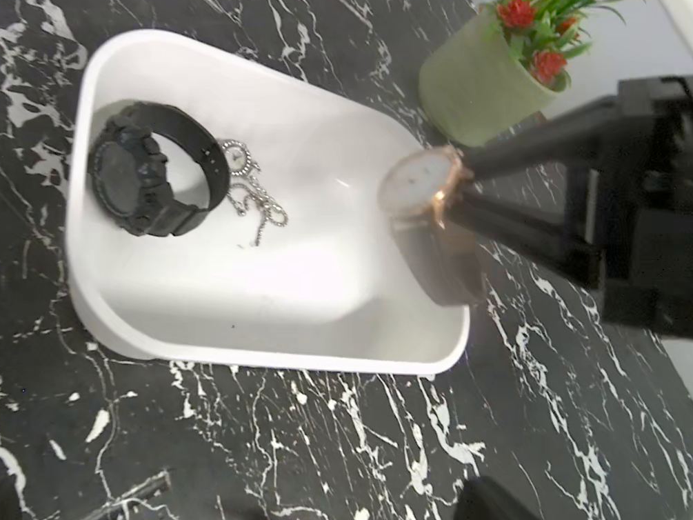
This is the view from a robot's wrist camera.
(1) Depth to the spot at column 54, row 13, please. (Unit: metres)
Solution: 0.254 metres.
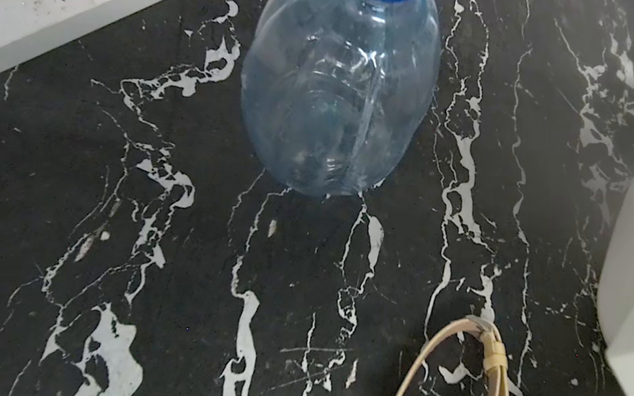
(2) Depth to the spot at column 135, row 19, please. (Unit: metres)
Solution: 0.266 metres.
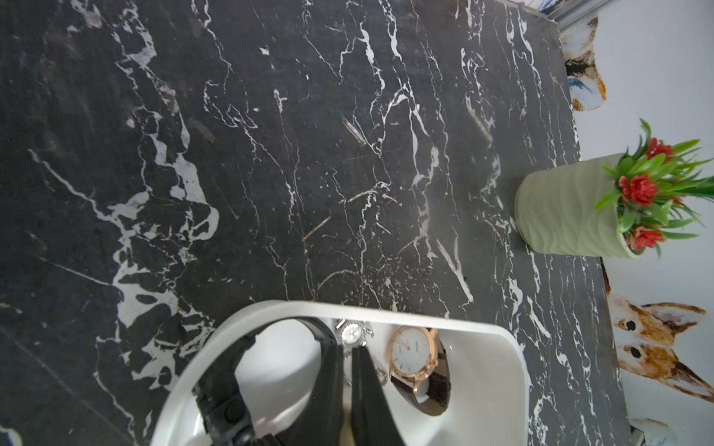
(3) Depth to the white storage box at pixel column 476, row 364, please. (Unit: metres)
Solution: 0.213 metres.
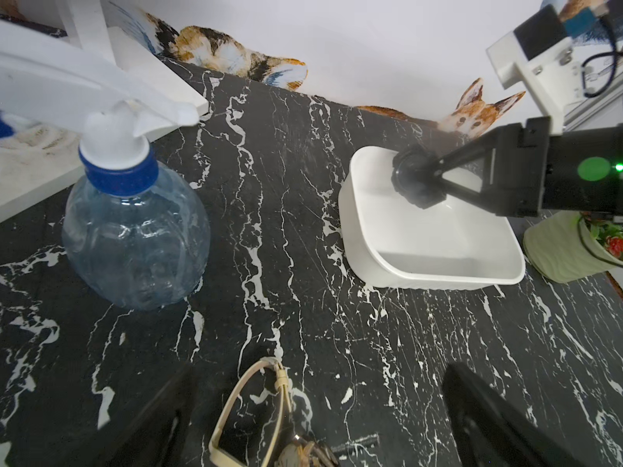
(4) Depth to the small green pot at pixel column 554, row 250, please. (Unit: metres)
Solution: 0.398 metres.
